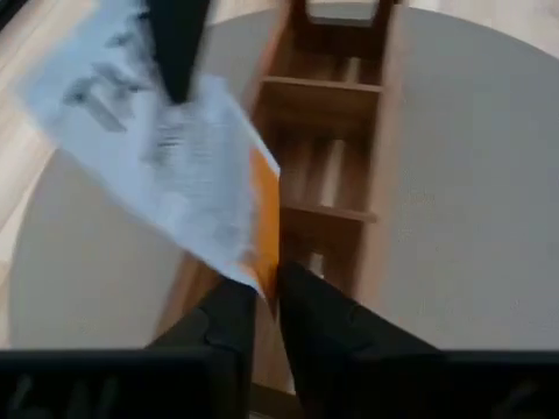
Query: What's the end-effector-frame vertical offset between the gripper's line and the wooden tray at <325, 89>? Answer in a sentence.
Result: Shift 1.9in up to line up.
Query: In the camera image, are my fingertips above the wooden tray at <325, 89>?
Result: No.
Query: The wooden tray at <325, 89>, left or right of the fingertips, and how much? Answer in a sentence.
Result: It comes to 1.5in right.
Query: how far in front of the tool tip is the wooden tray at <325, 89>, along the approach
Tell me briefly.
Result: 4.5in.
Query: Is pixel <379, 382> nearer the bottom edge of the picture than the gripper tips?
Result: Yes.
